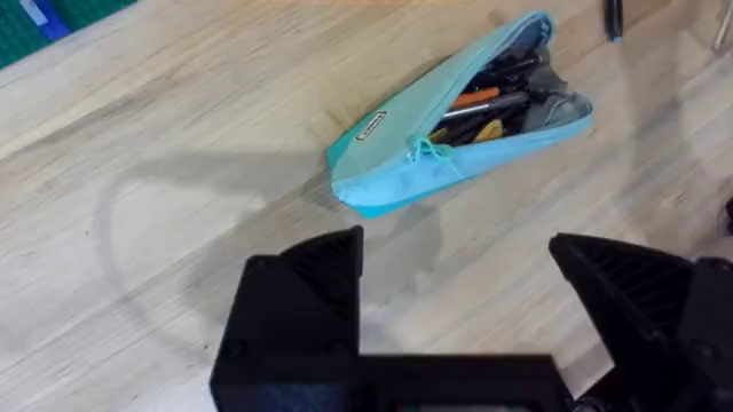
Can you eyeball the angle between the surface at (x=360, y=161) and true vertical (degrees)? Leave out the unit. 23
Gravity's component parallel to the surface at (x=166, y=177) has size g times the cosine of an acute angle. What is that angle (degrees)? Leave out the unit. 90
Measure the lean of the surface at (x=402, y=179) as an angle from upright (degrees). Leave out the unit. 24
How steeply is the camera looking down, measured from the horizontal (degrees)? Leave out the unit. 75
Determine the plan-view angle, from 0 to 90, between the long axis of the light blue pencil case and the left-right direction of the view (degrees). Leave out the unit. 28
